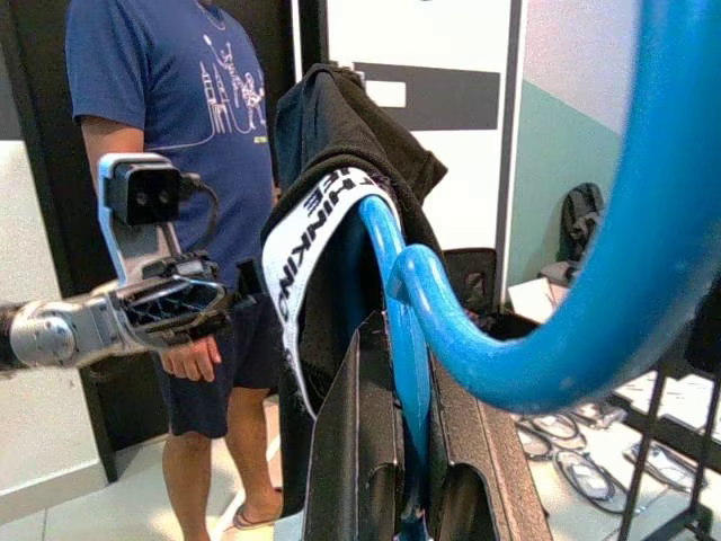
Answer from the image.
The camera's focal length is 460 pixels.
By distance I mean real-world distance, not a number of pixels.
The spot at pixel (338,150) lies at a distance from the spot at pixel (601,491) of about 140.7 cm.
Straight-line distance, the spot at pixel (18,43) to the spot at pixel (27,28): 3.9 cm.
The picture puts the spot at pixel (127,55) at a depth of 73.0 cm.
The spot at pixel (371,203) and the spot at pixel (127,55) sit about 79.8 cm from each other.
